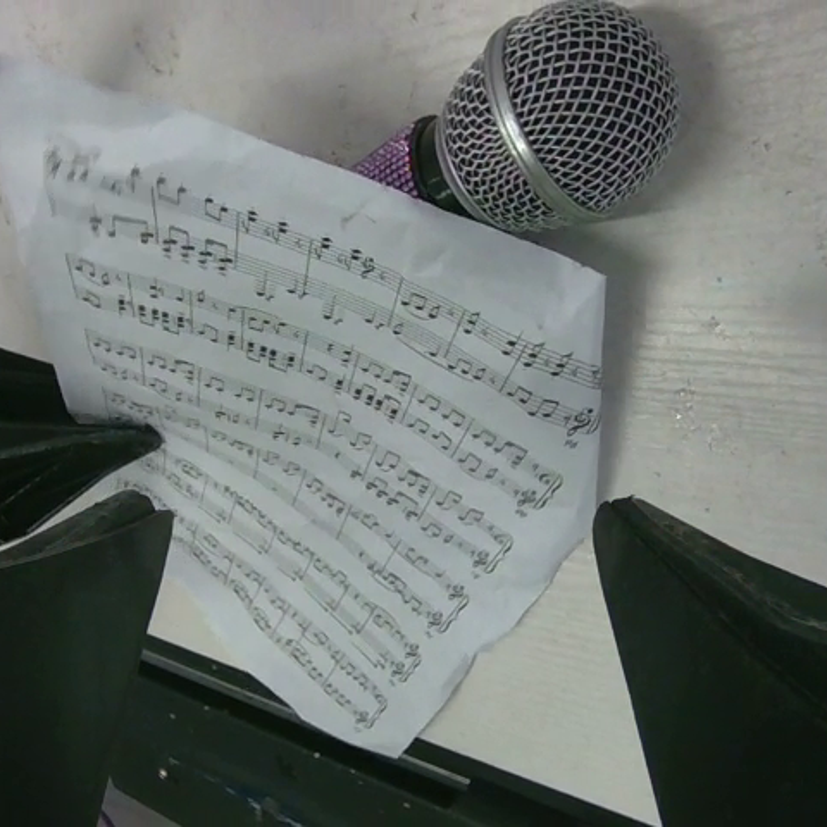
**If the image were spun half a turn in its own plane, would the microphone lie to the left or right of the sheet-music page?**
left

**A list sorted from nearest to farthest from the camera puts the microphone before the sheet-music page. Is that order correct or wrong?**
correct

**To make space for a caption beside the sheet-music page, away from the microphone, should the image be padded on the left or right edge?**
left

